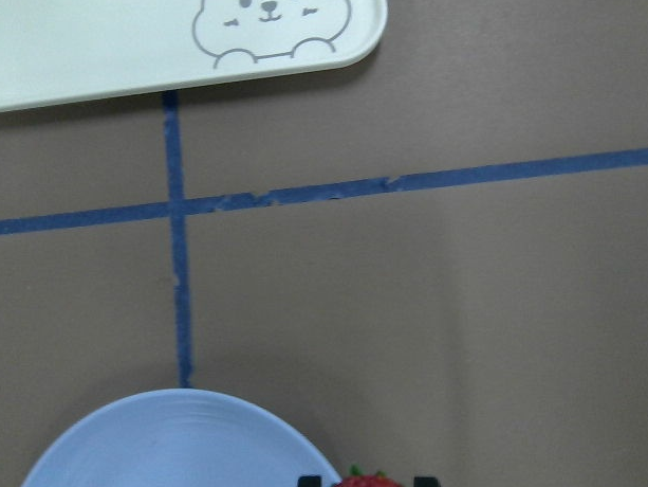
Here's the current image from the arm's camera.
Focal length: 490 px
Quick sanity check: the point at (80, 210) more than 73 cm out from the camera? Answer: No.
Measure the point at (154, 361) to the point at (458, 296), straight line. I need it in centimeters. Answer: 18.2
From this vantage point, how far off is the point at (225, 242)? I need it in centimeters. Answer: 29.7
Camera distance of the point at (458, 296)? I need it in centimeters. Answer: 27.9
